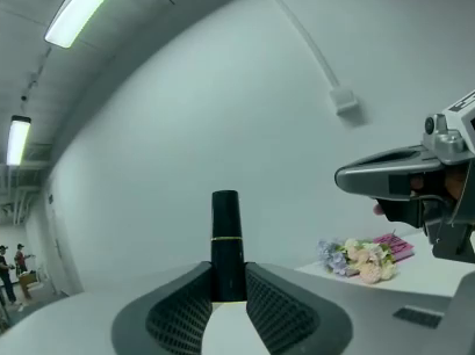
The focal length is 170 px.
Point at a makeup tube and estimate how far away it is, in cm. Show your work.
Position in the image: (225, 231)
Endpoints: (223, 190), (230, 300)
Span in pixels = sqrt((230 - 223)**2 + (300 - 190)**2) = 110 px
Actual span ~ 7.2 cm
Distance = focal length * actual span / span in pixels = 170 * 7.2 / 110 = 11.1 cm
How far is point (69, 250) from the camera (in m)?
1.768
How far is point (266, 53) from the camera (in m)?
0.677
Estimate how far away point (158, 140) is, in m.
0.956
